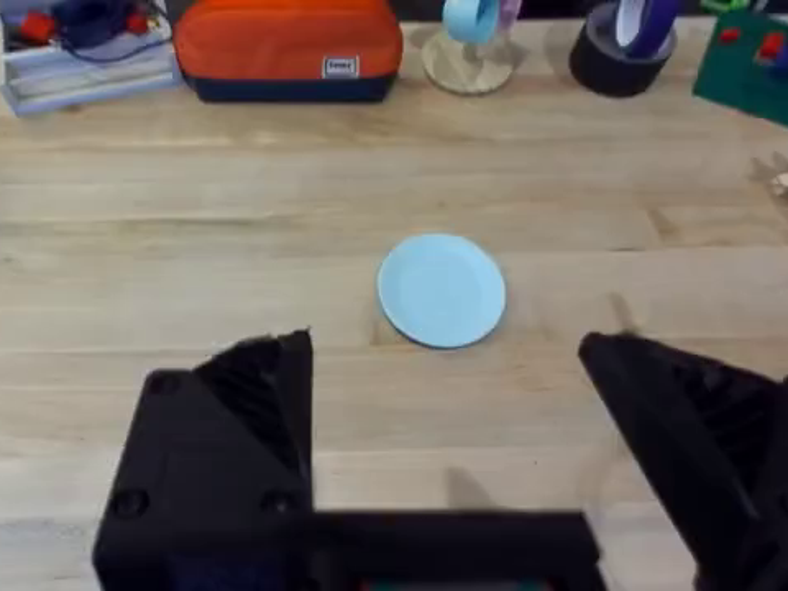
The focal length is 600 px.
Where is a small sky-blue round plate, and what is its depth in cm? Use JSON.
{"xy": [439, 281], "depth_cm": 54.7}
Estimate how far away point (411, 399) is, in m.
0.505
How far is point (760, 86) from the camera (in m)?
0.647
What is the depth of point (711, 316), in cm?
53.5
